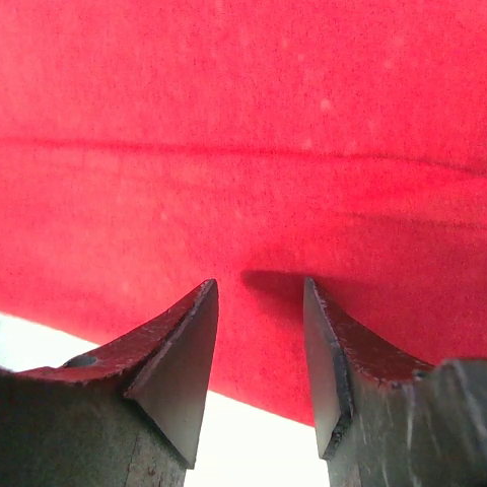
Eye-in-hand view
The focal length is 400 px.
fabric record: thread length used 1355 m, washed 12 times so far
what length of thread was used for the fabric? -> 1355 m
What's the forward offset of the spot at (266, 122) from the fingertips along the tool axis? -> 4.1 cm
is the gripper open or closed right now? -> the gripper is open.
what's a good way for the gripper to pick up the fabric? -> pinch it at a raised fold
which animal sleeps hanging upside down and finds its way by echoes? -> a bat
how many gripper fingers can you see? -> there are two gripper fingers.
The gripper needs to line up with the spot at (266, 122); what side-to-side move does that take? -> right by 0.2 cm
